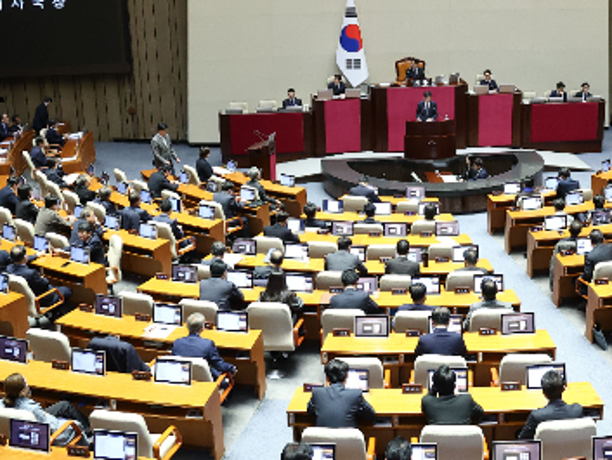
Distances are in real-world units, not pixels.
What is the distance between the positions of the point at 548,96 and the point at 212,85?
7.76m

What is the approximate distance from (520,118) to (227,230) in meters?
8.61

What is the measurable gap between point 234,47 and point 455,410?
48.9 ft

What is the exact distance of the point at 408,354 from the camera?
813cm

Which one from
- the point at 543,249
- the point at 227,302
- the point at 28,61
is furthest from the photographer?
the point at 28,61

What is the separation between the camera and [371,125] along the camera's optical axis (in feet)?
62.7

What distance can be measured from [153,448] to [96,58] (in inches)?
595

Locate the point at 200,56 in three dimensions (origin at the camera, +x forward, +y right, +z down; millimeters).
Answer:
(20277, -2415, -3997)

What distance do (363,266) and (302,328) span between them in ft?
3.70

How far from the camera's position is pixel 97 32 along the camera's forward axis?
2028 cm

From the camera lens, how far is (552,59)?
2063 centimetres

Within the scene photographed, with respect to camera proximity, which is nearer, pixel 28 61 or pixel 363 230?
pixel 363 230

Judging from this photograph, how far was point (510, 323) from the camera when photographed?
844cm

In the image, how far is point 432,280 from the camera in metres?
9.97

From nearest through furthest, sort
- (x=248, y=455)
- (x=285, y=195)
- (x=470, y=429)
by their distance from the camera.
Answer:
(x=470, y=429)
(x=248, y=455)
(x=285, y=195)

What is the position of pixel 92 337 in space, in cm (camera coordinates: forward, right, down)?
(875, -203, 102)

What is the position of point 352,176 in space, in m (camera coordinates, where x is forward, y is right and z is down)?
(16.87, 0.91, -1.04)

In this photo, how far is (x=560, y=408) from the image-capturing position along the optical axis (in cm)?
639

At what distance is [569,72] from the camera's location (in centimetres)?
2073

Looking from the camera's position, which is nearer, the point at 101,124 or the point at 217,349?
the point at 217,349

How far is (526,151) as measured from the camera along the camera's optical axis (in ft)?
61.0

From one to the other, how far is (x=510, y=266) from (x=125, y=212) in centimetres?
552

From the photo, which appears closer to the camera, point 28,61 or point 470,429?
point 470,429
